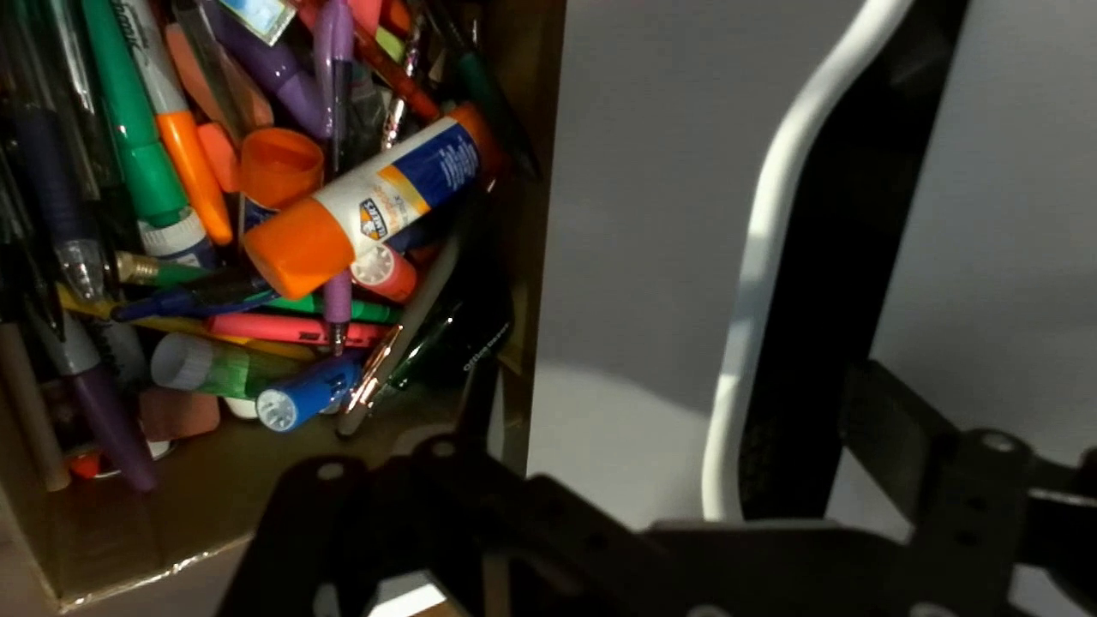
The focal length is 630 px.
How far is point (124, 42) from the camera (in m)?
0.208
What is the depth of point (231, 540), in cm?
22.4
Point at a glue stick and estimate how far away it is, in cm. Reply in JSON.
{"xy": [302, 247], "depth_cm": 20.8}
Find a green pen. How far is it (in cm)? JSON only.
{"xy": [150, 174], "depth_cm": 21.9}
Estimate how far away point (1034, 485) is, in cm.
10.9
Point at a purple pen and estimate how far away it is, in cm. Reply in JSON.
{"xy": [272, 65], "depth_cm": 22.7}
